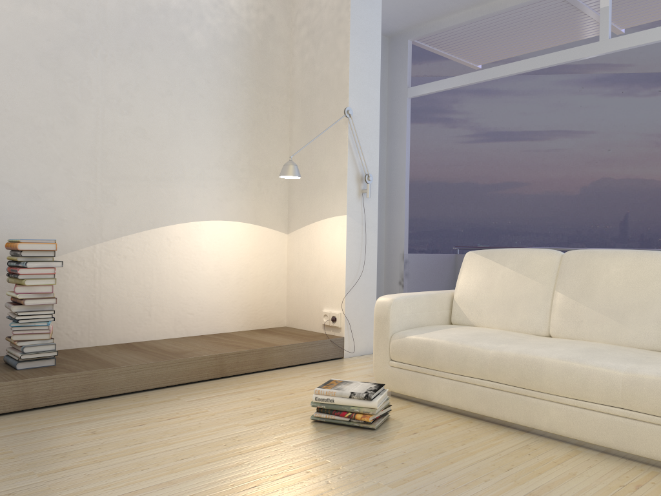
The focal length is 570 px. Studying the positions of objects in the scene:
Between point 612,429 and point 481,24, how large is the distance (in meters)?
5.57

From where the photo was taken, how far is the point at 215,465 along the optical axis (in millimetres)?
2191

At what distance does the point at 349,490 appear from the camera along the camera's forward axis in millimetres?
1992

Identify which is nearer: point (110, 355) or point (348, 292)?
point (110, 355)

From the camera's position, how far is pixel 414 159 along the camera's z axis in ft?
34.7

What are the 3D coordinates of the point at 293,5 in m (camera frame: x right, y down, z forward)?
(-0.31, -2.05, 4.83)

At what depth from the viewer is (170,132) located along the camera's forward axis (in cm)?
411

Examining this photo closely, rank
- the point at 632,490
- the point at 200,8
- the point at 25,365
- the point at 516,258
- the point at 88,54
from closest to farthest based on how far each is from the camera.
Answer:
the point at 632,490 → the point at 25,365 → the point at 516,258 → the point at 88,54 → the point at 200,8

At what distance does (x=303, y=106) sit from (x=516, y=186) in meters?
6.67

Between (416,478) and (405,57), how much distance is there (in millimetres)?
6124

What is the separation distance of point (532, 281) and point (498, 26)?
4.60 metres

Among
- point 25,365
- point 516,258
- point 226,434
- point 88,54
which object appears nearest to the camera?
point 226,434

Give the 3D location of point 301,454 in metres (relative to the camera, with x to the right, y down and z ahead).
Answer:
(-0.12, 0.84, 2.33)

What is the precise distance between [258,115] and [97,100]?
1.29 metres

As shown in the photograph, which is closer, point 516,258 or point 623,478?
point 623,478

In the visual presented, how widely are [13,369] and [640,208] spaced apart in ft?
33.2

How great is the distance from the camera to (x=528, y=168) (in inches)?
406

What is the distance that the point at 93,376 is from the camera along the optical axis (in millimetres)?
3059

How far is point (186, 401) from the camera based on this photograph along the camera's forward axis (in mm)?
3081

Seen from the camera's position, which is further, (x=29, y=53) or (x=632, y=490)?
(x=29, y=53)

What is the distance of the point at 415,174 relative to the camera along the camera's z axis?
34.7 feet

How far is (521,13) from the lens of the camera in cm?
641

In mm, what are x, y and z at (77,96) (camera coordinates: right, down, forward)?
(-1619, -970, 3668)
